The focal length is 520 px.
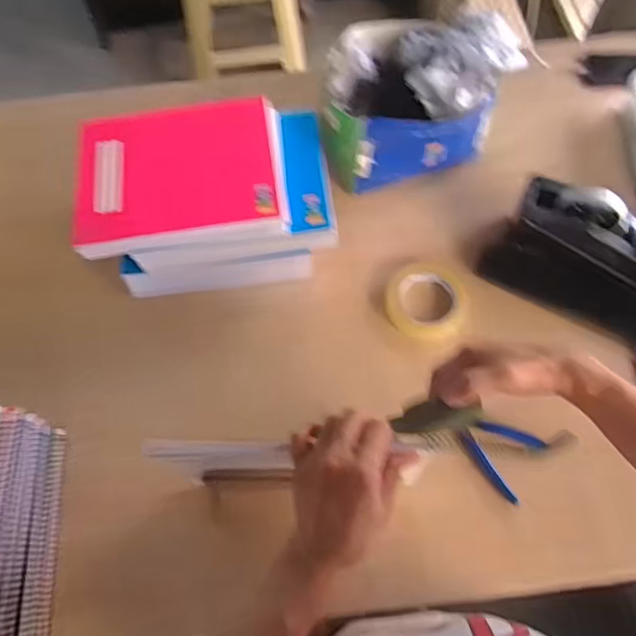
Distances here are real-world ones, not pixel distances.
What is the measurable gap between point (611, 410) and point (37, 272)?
729 millimetres

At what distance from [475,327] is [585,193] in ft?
0.726

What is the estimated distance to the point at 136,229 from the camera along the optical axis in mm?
629

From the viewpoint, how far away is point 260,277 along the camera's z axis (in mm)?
821

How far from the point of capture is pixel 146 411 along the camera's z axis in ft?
2.695

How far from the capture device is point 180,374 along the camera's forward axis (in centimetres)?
83.0

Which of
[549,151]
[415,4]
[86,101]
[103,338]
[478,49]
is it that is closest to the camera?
[478,49]

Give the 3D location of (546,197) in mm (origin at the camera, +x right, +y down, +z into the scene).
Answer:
(311, -165, 711)

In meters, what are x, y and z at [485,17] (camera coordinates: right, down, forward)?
(0.220, -0.399, 0.683)

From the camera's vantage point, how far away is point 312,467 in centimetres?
40.1

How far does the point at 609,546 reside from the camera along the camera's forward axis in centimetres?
61.6

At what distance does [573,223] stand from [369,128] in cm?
29.3

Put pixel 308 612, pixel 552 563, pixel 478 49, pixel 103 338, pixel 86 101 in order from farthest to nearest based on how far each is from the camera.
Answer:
pixel 86 101, pixel 103 338, pixel 478 49, pixel 552 563, pixel 308 612

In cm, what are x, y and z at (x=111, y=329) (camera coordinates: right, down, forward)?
(-31.7, 1.6, 79.9)

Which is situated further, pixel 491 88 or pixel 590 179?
pixel 590 179

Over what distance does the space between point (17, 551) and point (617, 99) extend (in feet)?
3.487

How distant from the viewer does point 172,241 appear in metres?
0.630

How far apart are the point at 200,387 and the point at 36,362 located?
0.239m

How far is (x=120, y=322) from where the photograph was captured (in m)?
0.802

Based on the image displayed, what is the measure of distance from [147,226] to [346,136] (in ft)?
0.999

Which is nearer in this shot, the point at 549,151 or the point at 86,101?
the point at 549,151

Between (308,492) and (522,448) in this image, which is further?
(522,448)

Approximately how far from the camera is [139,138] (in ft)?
2.254
